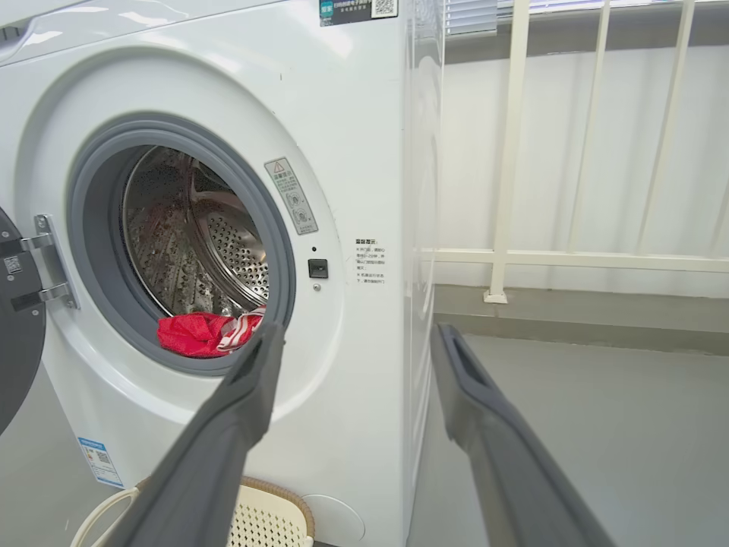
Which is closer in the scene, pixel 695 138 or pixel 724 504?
pixel 724 504

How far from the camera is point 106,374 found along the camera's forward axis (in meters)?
0.552

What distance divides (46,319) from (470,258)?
46.27 inches

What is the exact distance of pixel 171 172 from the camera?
78.3cm

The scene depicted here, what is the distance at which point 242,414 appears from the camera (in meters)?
0.076

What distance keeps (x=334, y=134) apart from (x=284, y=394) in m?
0.333

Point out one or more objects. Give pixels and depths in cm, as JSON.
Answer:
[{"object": "white railing", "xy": [619, 261], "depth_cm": 121.6}]

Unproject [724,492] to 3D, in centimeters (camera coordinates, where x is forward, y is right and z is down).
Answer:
(64.6, 65.8, 39.7)

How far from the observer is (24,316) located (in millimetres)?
477

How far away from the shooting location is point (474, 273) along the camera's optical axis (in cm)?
141.8

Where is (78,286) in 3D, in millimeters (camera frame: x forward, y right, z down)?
(527, -427, 18)

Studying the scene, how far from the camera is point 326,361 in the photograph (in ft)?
1.463

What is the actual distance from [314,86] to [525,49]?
3.297 ft

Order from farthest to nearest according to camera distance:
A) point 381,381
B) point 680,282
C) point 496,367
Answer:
1. point 680,282
2. point 496,367
3. point 381,381

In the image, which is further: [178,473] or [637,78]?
[637,78]

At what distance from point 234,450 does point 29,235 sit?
2.084 feet

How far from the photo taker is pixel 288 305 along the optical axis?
1.472 feet

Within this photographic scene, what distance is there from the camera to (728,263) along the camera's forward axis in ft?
3.755
